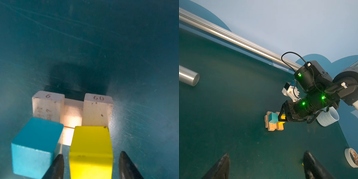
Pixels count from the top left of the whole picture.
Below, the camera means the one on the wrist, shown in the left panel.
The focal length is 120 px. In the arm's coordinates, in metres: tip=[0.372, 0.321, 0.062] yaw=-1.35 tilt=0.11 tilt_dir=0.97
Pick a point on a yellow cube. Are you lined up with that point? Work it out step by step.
Yellow cube: at (90, 164)
Going straight down, the gripper lands at: (86, 159)
Error right in the picture ≈ 0.004 m
Error up in the picture ≈ 0.011 m, ignoring height (the point only appears below the landing spot because of the viewpoint)
Picture right, in the arm's axes = (cos(yaw), sin(yaw)) = (cos(-1.35), sin(-1.35)) = (0.219, -0.976)
Picture up, in the arm's axes = (-sin(yaw), cos(yaw)) = (0.976, 0.219)
Move = error right · picture right + error up · picture up = 0.004 · (0.219, -0.976) + 0.011 · (0.976, 0.219) = (0.012, -0.001) m
Target = tip + move = (0.372, 0.321) + (0.012, -0.001) = (0.384, 0.320) m
Length of the move = √(0.012² + (-0.001)²) = 0.012 m
Lined up (within 0.02 m)? 0.012 < 0.02, so yes
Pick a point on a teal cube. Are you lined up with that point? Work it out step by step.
Teal cube: at (37, 147)
Going straight down, the gripper lands at: (86, 159)
Error right in the picture ≈ -0.034 m
Error up in the picture ≈ 0.021 m
Picture right, in the arm's axes = (cos(yaw), sin(yaw)) = (cos(-1.35), sin(-1.35)) = (0.219, -0.976)
Picture up, in the arm's axes = (-sin(yaw), cos(yaw)) = (0.976, 0.219)
Move = error right · picture right + error up · picture up = -0.034 · (0.219, -0.976) + 0.021 · (0.976, 0.219) = (0.013, 0.038) m
Target = tip + move = (0.372, 0.321) + (0.013, 0.038) = (0.385, 0.359) m
Length of the move = √(0.013² + 0.038²) = 0.040 m
Lined up (within 0.02 m)? 0.040 ≥ 0.02, so no
